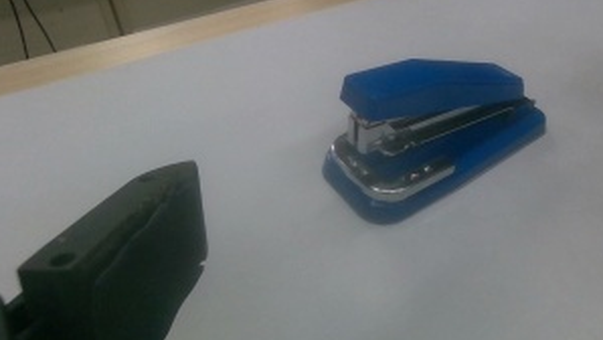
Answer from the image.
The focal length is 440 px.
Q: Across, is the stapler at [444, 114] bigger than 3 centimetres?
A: Yes.
